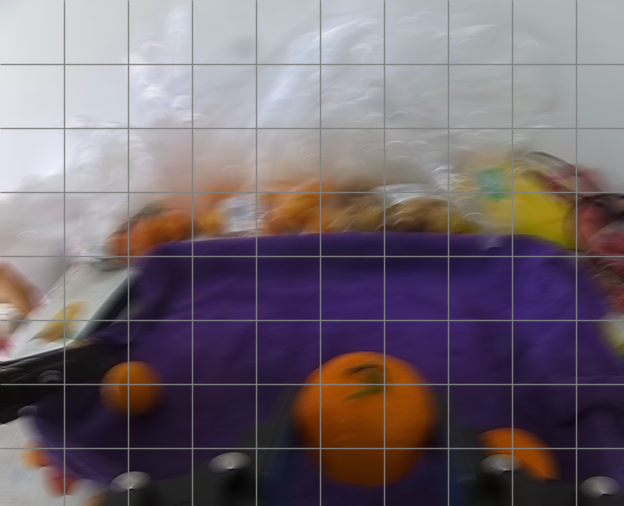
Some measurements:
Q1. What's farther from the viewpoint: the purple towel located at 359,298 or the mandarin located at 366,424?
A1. purple towel

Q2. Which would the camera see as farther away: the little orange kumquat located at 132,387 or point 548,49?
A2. little orange kumquat located at 132,387

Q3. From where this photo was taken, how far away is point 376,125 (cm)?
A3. 23.7

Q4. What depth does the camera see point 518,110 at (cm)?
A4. 18.0

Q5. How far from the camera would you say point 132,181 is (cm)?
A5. 26.4

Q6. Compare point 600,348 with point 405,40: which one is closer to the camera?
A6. point 600,348

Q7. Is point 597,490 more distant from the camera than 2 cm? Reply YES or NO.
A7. YES

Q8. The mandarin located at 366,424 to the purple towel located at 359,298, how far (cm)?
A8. 15.5

